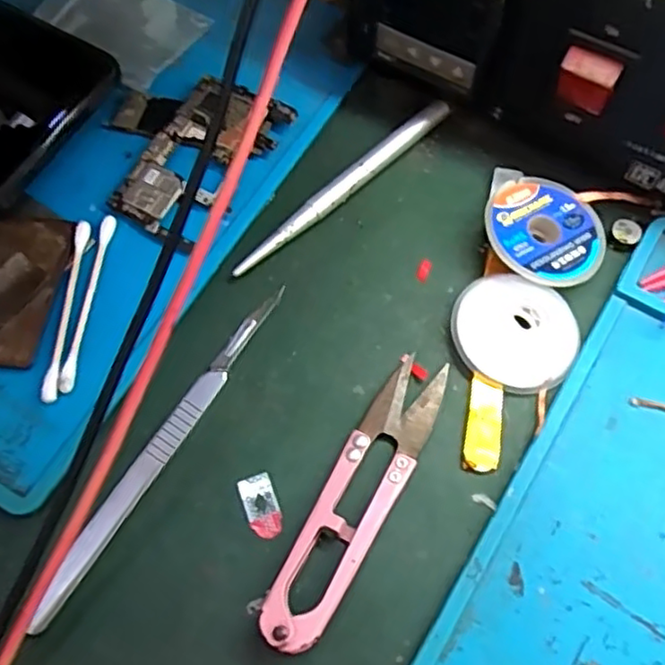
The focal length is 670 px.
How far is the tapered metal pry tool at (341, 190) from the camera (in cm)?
26.5
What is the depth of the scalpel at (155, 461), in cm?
22.6
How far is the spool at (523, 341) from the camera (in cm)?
23.7
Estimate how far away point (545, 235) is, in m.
0.244
